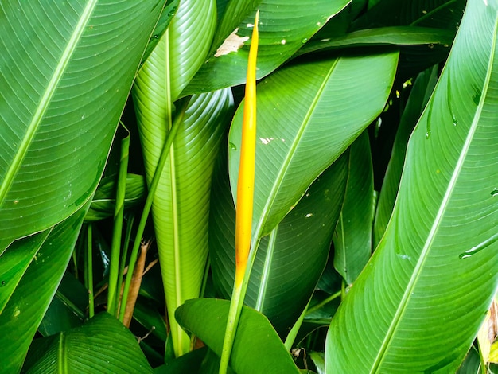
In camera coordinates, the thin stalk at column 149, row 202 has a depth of 0.748 meters.
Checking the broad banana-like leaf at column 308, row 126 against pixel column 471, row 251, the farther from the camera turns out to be the broad banana-like leaf at column 308, row 126.
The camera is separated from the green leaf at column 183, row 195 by 0.793 meters.
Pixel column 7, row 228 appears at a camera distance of 0.563 meters.
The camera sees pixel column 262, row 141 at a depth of 0.710 meters.
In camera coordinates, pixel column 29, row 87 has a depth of 0.572 meters.
